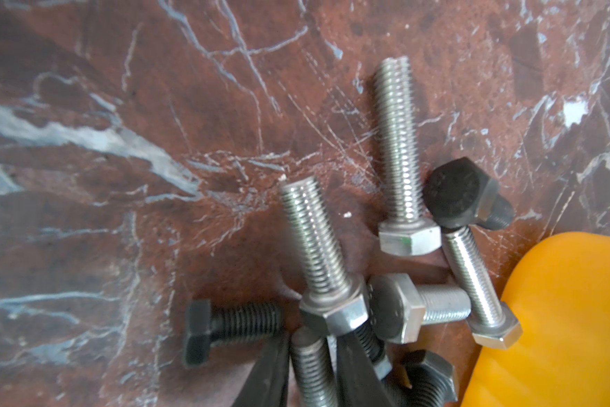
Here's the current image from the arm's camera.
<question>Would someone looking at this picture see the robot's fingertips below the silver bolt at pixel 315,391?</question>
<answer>no</answer>
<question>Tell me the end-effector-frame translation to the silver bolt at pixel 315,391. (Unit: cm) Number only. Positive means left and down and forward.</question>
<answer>(-0.1, 1.0, -1.3)</answer>
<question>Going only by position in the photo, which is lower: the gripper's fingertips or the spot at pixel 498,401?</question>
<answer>the spot at pixel 498,401</answer>
